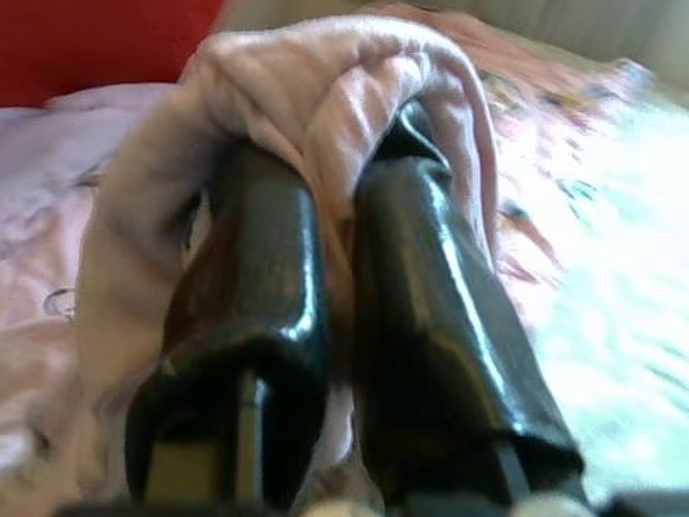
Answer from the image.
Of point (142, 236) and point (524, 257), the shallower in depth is point (142, 236).
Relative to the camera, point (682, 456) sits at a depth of 573 mm.
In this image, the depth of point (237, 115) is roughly 78 mm.
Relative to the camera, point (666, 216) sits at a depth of 925 mm.
